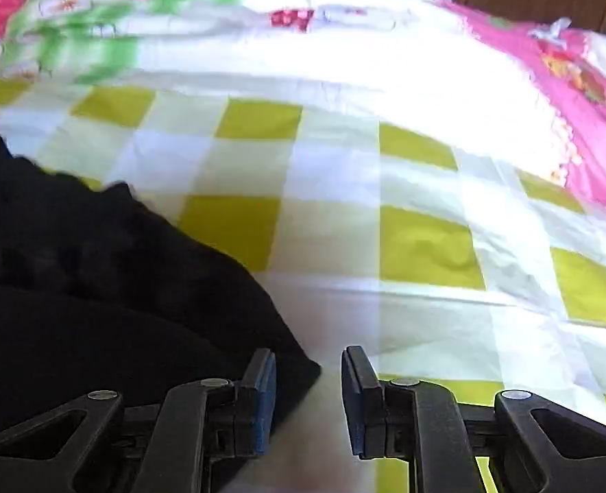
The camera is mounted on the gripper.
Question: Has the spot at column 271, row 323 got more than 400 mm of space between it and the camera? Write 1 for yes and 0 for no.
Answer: 0

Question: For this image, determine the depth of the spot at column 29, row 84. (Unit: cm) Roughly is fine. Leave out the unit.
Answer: 37

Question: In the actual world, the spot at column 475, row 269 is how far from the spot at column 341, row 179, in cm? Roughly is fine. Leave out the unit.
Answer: 10

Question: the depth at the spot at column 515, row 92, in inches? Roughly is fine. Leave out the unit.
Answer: 17

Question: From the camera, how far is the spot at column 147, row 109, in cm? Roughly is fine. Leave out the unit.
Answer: 36

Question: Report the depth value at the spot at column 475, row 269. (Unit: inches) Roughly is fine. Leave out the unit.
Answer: 11

